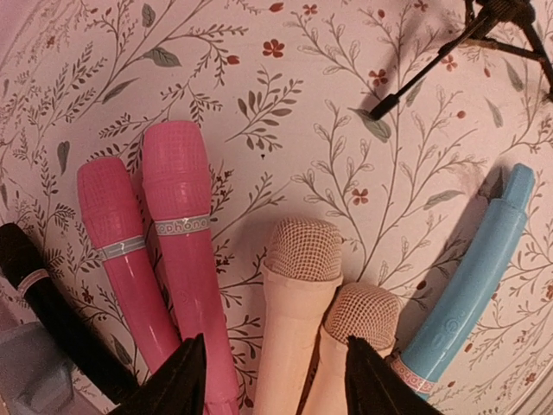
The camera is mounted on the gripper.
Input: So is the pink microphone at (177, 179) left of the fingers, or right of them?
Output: left
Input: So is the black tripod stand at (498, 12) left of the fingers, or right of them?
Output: right
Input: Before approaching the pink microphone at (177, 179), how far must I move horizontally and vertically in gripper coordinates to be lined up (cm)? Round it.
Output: You'd move 6 centimeters to the left and 3 centimeters up.
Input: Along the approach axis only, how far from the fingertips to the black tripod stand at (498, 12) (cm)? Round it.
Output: Around 9 centimeters to go.
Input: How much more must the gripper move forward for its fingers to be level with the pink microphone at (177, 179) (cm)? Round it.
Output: That'd be 9 centimeters.
